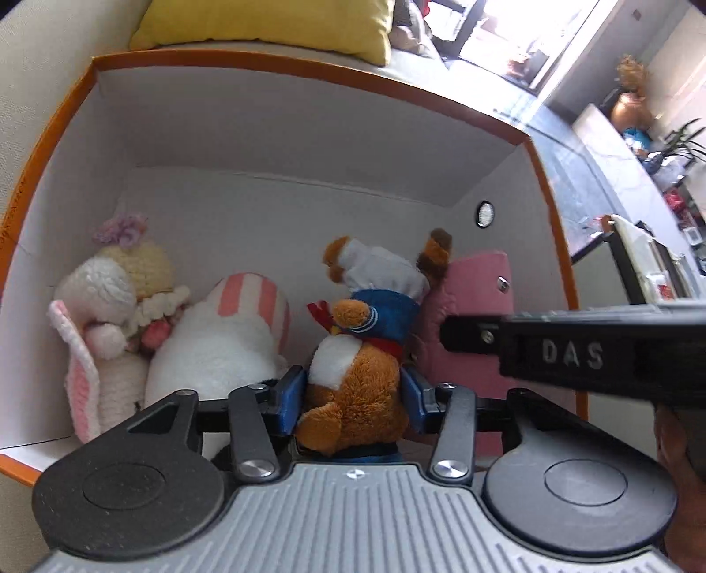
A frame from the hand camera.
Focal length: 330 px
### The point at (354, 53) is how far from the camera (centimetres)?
41.3 cm

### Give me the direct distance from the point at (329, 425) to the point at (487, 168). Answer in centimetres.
19.4 cm

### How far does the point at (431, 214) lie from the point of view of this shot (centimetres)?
26.3 cm

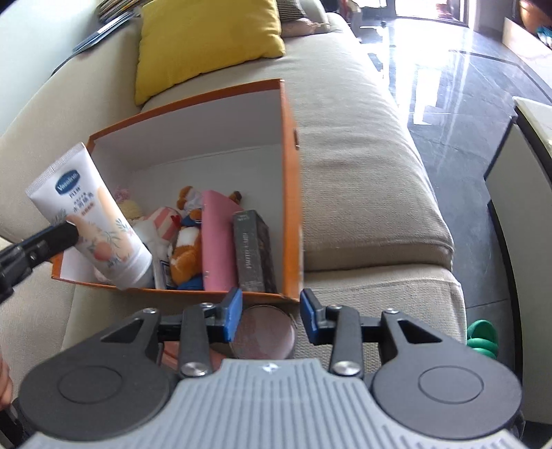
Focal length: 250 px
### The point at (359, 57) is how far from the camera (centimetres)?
48.8 cm

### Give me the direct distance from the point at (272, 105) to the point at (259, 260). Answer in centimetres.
17.3 cm

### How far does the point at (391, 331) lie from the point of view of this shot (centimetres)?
7.3 cm

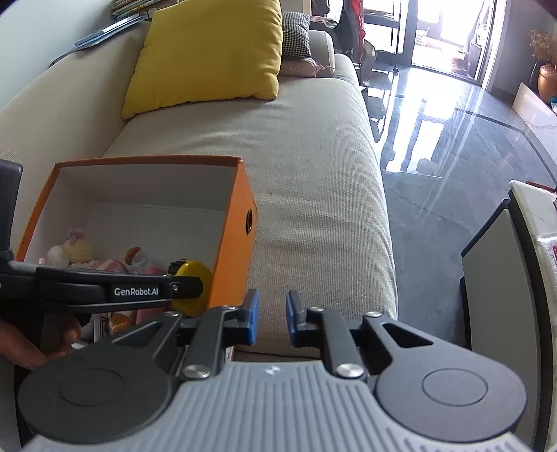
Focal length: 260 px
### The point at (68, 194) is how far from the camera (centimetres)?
30.4 cm

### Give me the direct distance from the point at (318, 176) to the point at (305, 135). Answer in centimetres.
11.2 cm

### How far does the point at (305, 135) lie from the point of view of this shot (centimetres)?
45.6 cm

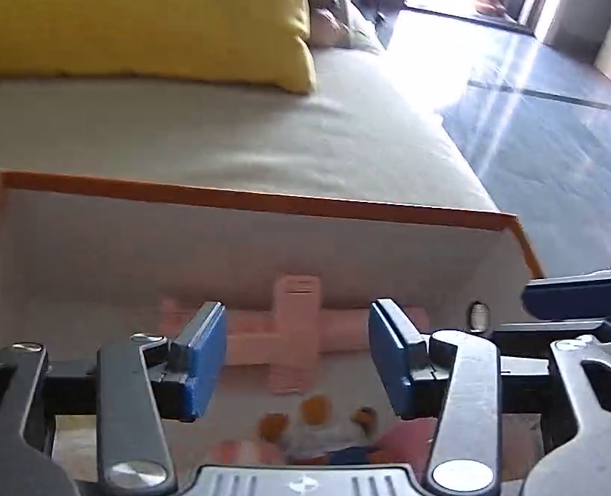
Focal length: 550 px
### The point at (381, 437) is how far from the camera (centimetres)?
25.1 cm

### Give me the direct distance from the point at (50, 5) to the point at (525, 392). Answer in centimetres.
63.8 cm

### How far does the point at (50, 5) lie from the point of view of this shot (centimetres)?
54.8 cm

